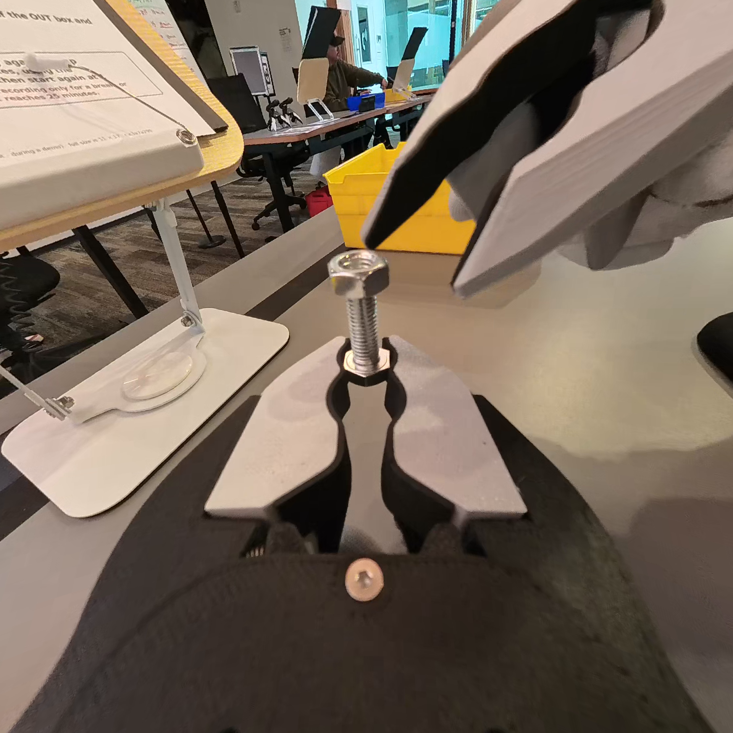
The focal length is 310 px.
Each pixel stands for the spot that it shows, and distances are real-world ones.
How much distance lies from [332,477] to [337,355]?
5.1cm

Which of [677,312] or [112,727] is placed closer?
[112,727]

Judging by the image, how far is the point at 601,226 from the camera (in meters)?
0.086

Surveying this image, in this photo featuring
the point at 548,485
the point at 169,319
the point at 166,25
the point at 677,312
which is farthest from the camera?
the point at 166,25

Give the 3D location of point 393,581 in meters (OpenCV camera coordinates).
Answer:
(0.004, 0.034, 0.049)

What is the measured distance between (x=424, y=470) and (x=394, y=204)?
7.9 centimetres

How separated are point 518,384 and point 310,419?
0.212 meters

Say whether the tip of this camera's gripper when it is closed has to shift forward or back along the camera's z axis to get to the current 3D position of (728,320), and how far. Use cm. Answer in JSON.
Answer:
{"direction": "forward", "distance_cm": 10.2}

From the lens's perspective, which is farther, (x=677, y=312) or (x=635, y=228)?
(x=677, y=312)

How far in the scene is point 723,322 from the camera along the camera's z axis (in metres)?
0.245

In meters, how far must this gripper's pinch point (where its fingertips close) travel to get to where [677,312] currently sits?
0.322

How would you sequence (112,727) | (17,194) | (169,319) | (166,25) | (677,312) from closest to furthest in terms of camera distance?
(112,727)
(17,194)
(677,312)
(169,319)
(166,25)

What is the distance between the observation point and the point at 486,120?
0.311 feet

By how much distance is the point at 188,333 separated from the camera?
0.345 m

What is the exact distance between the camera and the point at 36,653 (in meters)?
0.156

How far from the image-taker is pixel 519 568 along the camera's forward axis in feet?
0.177

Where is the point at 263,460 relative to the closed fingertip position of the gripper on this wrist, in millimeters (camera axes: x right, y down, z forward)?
(-25, 33, -69)

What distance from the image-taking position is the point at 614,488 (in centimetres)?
18.1

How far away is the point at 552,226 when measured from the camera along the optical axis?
2.60 inches

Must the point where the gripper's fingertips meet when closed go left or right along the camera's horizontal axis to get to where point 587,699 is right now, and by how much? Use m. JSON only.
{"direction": "right", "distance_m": 0.027}

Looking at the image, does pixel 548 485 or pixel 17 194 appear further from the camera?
pixel 17 194

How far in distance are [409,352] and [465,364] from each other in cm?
17.1

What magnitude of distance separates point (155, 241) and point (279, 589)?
3.887 metres

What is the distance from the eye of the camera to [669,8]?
66mm

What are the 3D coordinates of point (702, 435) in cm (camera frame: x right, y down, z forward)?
(21.6, 4.4, 19.7)

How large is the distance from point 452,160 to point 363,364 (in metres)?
0.072

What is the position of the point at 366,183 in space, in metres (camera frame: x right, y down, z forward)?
(0.000, -0.234, 0.393)
